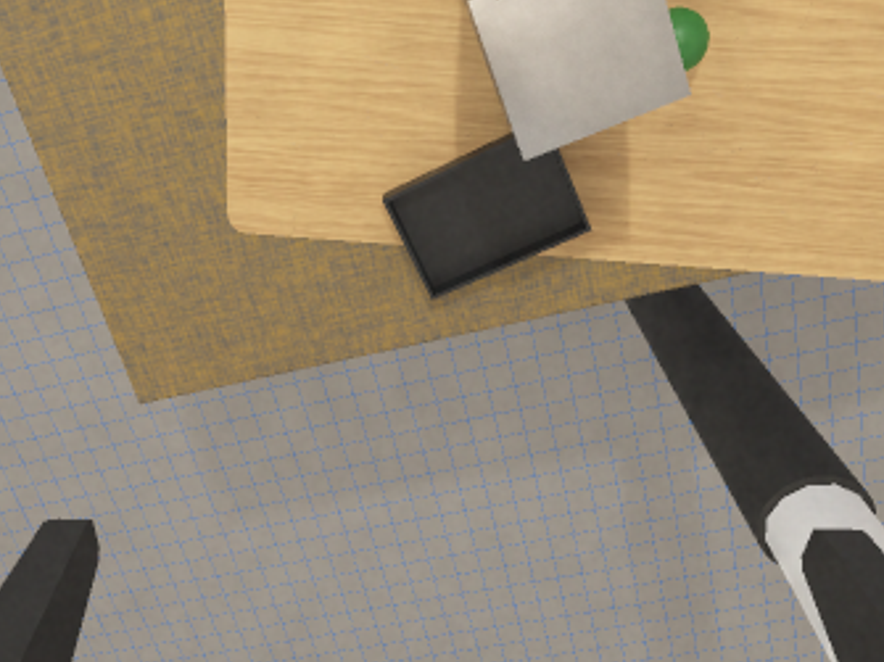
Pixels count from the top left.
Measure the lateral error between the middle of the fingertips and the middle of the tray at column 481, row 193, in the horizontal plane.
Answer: 9 cm.
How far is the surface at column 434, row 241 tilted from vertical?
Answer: 90°.
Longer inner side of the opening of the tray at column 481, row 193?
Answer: 12 cm.
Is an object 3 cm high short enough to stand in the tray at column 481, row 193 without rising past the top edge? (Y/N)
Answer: N.
